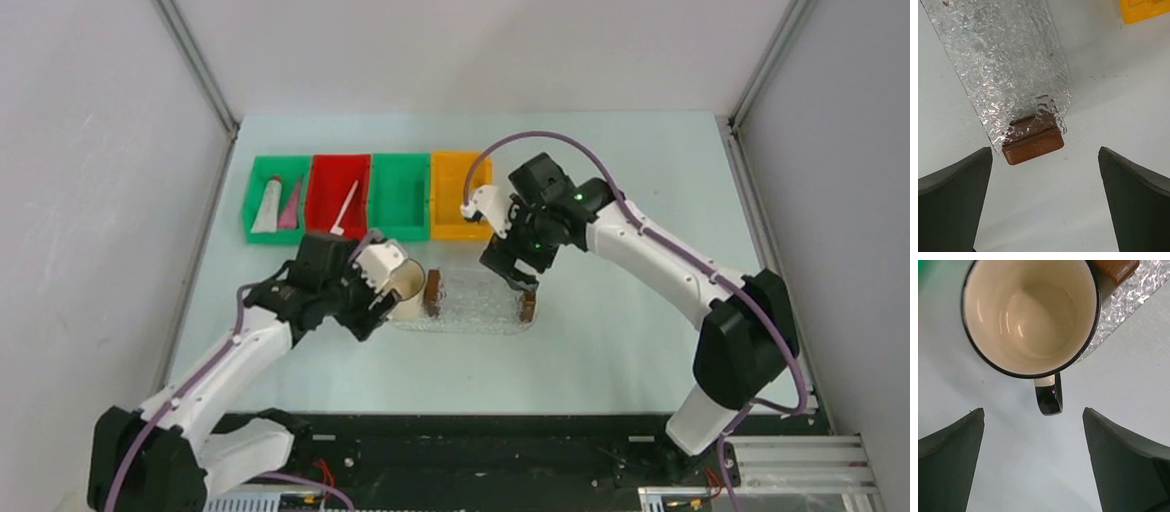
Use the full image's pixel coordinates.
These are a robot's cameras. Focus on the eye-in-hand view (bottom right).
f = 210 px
| remaining gripper advance to the mug near (1031, 312) | 10.3 cm |
| left/right shift for the mug near (1031, 312) | Left: 0.2 cm |
